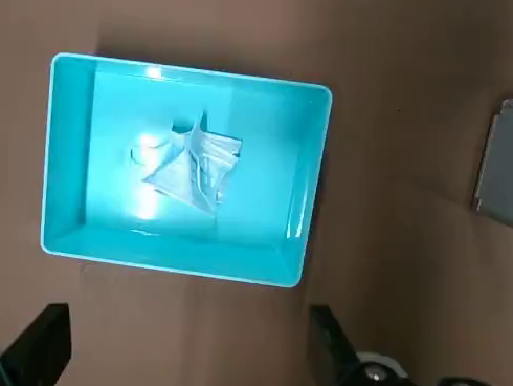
1. tcp to the used mask at (x=185, y=164) along the approach axis, how far
(Unit: inches)
approx. 14.4 inches
2. If I wanted my jaws lined up with the used mask at (x=185, y=164), how far would I slide sideways, in inches?
left by 1.3 inches
3. Should the arm shift up or down, in the image from its camera, to be aimed at the used mask at (x=185, y=164)?
up
